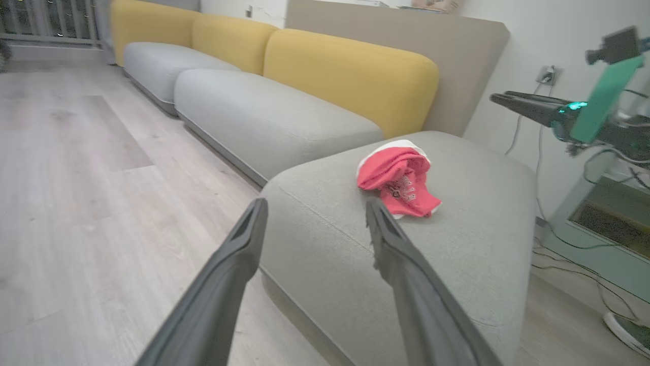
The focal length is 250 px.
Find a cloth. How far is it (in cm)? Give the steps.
Position in the image: (391, 171)
Endpoints: (371, 152), (436, 208)
Span in the image = √((436 - 371)² + (208 - 152)²) = 86 px
Actual span ≈ 16.8 cm
Distance = focal length · actual span / span in the image = 250 · 16.8 / 86 = 48.8 cm
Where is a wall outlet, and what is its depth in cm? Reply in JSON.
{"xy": [549, 72], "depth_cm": 114.2}
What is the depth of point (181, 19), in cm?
229.2
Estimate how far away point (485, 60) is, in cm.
115.3
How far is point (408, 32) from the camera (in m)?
1.375
